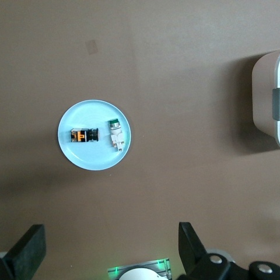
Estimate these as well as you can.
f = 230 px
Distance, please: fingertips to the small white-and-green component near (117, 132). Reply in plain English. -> The Euclidean distance from the gripper fingertips to the small white-and-green component near (117, 132) is 40.7 centimeters.
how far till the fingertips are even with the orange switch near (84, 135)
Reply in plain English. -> Depth-wise, along the approach, the orange switch near (84, 135) lies in front of the fingers by 40.1 centimeters.
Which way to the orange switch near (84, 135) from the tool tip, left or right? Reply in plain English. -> To grasp the orange switch near (84, 135), the jaws have to slide left.
